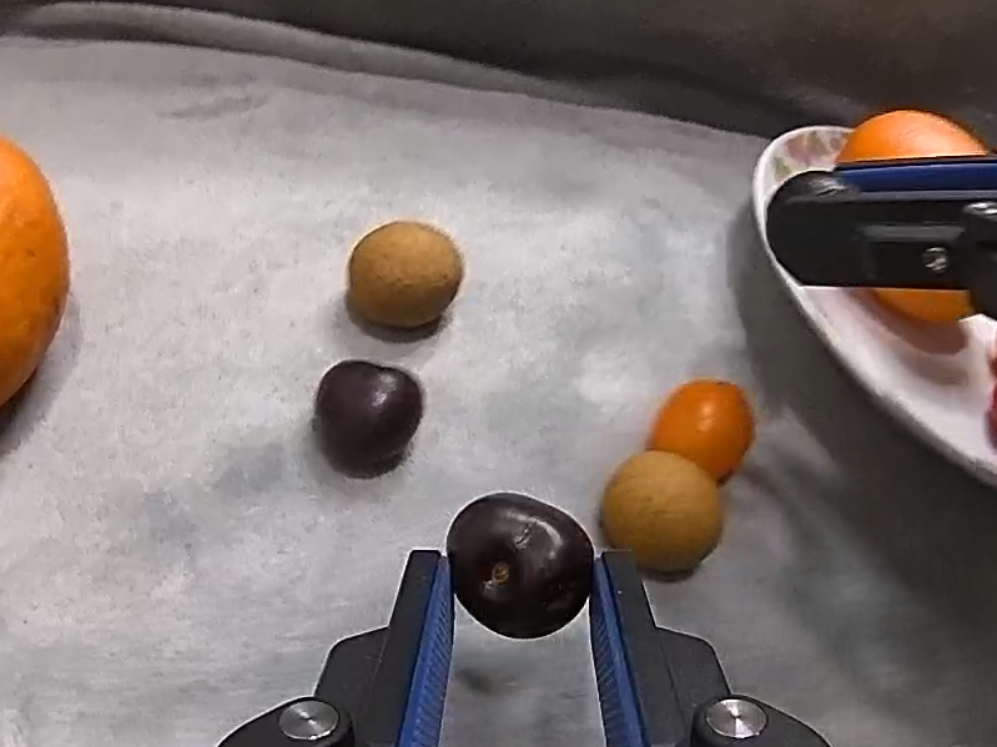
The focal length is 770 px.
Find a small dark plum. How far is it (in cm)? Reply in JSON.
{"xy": [519, 558], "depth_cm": 11.6}
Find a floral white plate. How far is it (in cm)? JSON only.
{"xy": [927, 372], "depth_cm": 24.0}
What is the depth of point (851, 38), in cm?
27.9
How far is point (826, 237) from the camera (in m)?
0.145
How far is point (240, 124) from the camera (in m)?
0.227
